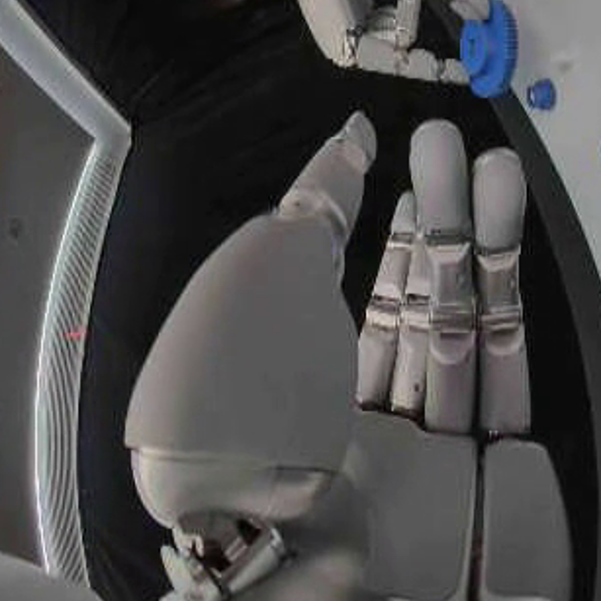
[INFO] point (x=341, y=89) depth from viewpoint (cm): 85.2
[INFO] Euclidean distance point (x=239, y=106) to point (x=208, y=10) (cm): 52.3
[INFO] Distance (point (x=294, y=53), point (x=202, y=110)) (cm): 52.0
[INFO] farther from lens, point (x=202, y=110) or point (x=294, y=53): point (x=202, y=110)
